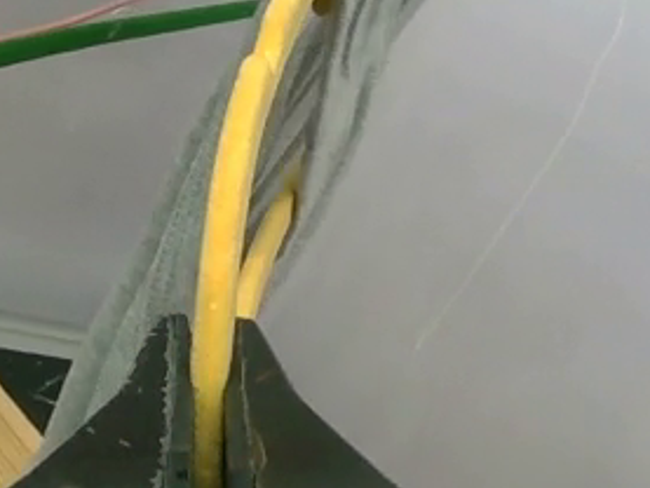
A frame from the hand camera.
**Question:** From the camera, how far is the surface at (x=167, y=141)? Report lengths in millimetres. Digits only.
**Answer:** 765

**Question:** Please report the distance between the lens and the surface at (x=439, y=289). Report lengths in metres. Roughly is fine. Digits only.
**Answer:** 0.65

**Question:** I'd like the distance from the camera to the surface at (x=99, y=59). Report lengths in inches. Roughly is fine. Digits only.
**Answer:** 27

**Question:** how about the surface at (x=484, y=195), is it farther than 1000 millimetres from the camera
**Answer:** No

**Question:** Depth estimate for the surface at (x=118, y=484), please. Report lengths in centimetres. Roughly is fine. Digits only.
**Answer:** 8

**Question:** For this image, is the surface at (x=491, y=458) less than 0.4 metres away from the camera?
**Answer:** No

